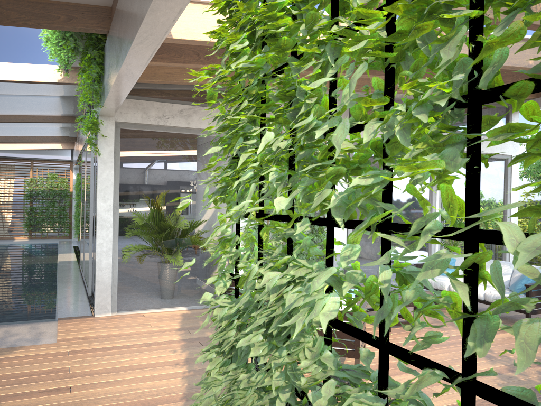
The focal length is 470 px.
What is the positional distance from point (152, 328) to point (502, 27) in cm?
577

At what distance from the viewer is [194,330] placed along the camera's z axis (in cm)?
577

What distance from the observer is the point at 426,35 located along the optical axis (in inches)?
30.8

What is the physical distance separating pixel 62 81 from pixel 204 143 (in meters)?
2.50

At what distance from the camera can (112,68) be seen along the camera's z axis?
467 cm

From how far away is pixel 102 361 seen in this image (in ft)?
15.0

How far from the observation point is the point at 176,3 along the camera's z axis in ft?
8.71

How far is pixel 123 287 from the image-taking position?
21.3 ft

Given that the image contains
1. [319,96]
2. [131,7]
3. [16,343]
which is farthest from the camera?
[16,343]

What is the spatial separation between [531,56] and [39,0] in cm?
623

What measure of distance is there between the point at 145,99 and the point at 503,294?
645 centimetres

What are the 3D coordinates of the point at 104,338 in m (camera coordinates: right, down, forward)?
(-1.89, 1.54, 5.34)

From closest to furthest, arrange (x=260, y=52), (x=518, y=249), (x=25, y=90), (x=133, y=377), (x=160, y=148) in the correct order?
(x=518, y=249)
(x=260, y=52)
(x=133, y=377)
(x=160, y=148)
(x=25, y=90)

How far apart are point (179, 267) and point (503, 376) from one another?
14.2 feet

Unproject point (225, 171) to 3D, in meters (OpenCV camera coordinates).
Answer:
(-0.14, -0.10, 1.48)

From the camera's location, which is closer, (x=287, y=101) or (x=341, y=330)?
(x=341, y=330)

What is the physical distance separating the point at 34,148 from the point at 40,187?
1.85 meters

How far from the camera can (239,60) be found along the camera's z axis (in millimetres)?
1284

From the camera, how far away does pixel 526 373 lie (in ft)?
14.7

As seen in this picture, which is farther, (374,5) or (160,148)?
(160,148)

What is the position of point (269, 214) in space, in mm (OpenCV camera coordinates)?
(-2, 34, 1384)

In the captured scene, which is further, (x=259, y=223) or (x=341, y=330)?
(x=259, y=223)

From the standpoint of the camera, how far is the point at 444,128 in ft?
2.42
